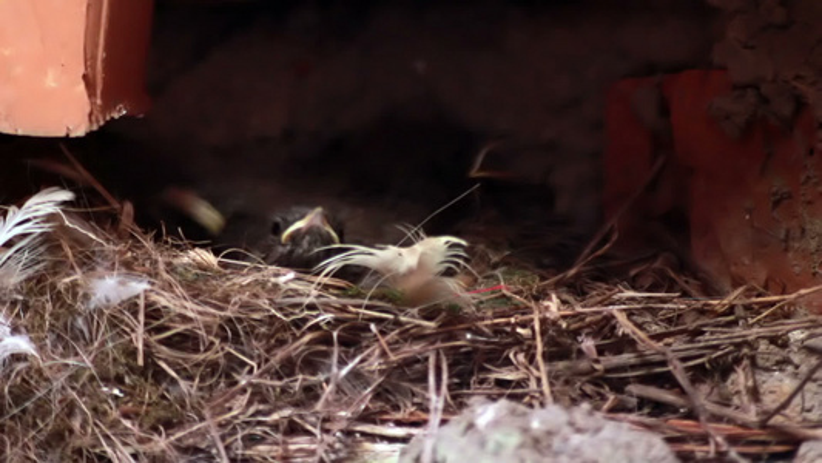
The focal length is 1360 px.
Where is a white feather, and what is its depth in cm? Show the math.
Location: (409, 267)
Endpoints: (321, 263), (463, 266)
Size in the image = √((463 − 321)² + (266 − 263)²) = 142 px
Physical size ≈ 3.2 cm
Depth = focal length × physical size ÷ size in the image = 1360 × 3.2 ÷ 142 = 30.6 cm
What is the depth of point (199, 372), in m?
0.27
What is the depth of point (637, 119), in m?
0.35
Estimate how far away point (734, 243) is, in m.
0.31
